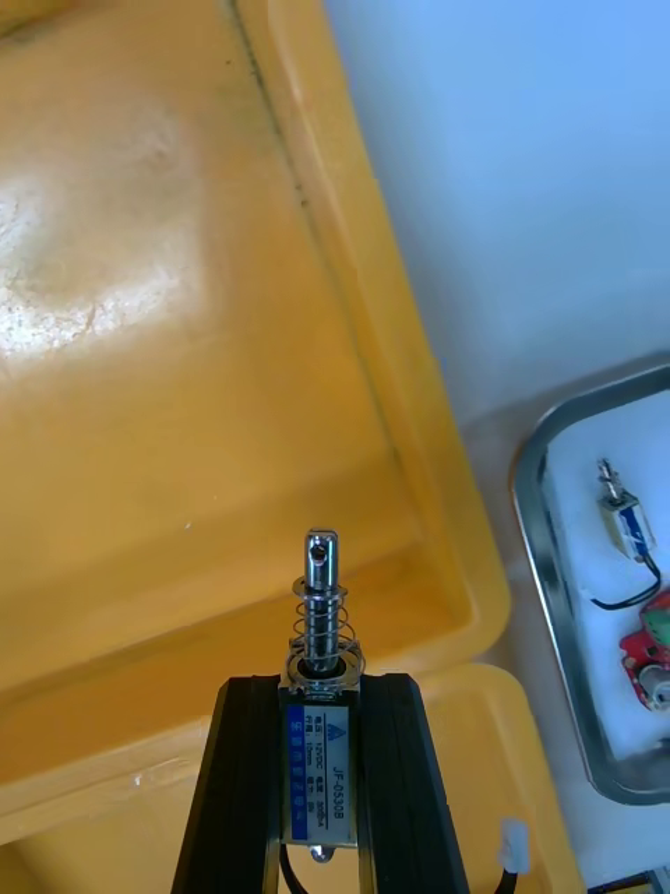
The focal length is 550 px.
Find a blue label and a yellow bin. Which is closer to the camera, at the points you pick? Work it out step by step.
Blue label: pixel (296, 715), depth ≈ 9.4 cm
Yellow bin: pixel (208, 309), depth ≈ 24.3 cm
Depths: 9.4 < 24.3
Closer: blue label
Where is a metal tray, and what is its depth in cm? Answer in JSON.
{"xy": [648, 777], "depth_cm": 31.6}
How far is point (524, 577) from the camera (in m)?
0.294
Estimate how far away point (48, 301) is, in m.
0.239
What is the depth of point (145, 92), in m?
0.216
